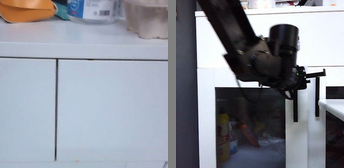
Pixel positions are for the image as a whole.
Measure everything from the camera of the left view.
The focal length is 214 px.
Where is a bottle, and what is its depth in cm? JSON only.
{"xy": [93, 9], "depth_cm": 32.7}
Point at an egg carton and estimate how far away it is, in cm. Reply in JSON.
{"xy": [159, 17], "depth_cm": 26.8}
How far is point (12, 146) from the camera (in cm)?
34.7
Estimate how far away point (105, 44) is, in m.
0.266
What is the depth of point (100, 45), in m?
0.263
